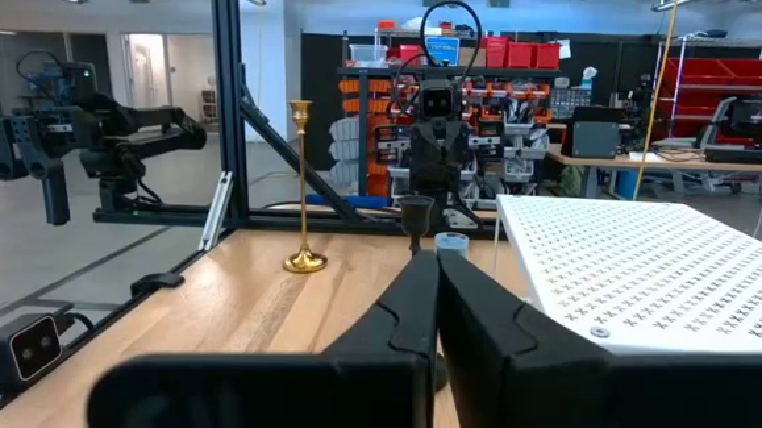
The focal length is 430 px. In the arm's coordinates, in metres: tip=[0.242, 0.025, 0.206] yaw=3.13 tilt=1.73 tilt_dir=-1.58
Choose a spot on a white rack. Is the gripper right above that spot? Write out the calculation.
White rack: at (652, 278)
Spot straight below the gripper: below the picture
Offset right in the picture ≈ 0.169 m
Offset up in the picture ≈ 0.173 m
Picture right, in the arm's axes = (cos(yaw), sin(yaw)) = (cos(3.13), sin(3.13)) = (-1.000, 0.012)
Picture up, in the arm's axes = (-sin(yaw), cos(yaw)) = (-0.012, -1.000)
Move = offset right × picture right + offset up × picture up = 0.169 × (-1.000, 0.012) + 0.173 × (-0.012, -1.000) = (-0.171, -0.171) m
Goal = tip + move = (0.242, 0.025) + (-0.171, -0.171) = (0.071, -0.146) m
Length of the move = √((-0.171)² + (-0.171)²) = 0.242 m
Lined up (within 0.02 m)? 0.242 ≥ 0.02, so no
